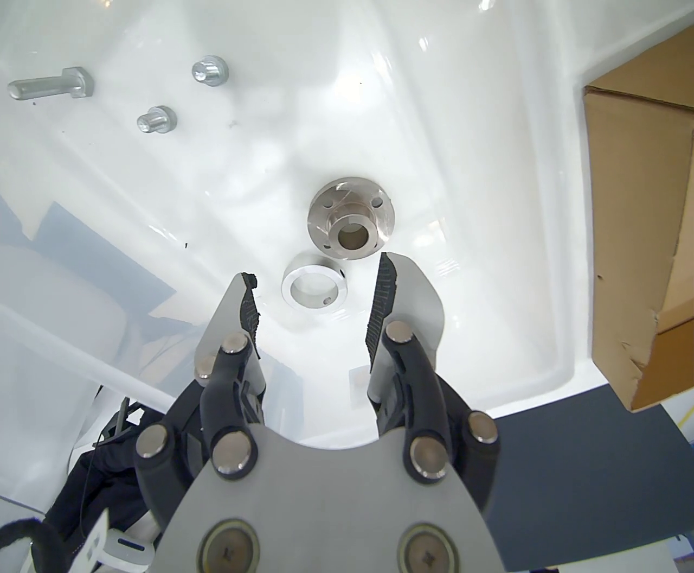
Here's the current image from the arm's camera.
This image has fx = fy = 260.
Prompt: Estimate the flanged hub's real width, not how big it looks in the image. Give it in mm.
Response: 55 millimeters.

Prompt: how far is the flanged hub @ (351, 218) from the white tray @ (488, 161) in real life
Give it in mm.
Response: 90 millimeters.

